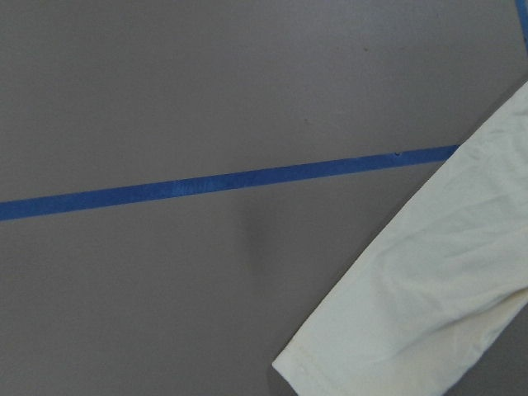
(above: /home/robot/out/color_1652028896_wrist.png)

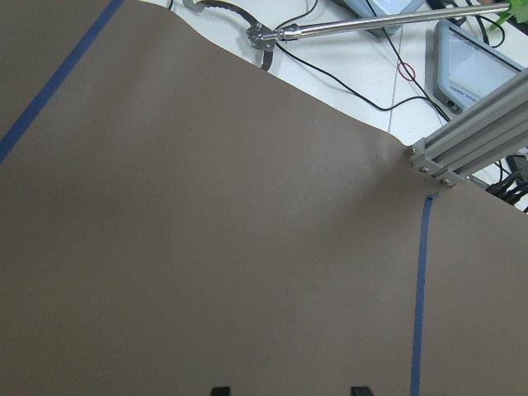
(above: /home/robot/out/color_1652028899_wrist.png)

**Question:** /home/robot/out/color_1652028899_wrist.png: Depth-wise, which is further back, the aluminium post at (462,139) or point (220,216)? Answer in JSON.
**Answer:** {"answer": "aluminium post at (462,139)"}

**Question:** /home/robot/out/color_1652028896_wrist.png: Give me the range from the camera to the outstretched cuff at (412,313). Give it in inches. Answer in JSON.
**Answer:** {"answer_in": 9.5}

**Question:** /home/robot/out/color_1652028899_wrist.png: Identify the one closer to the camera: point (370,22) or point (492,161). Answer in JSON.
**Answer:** {"answer": "point (492,161)"}

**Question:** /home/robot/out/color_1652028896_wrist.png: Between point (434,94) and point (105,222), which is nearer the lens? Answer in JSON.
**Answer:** {"answer": "point (105,222)"}

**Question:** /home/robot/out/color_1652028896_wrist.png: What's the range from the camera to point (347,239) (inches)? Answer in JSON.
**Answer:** {"answer_in": 9.5}

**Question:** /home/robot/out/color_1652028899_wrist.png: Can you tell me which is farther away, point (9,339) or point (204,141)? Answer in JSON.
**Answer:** {"answer": "point (204,141)"}

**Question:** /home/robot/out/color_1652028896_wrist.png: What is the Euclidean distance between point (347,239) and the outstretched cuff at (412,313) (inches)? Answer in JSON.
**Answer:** {"answer_in": 2.5}

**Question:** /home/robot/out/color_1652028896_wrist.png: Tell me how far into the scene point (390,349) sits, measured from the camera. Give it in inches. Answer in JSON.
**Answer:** {"answer_in": 9.3}

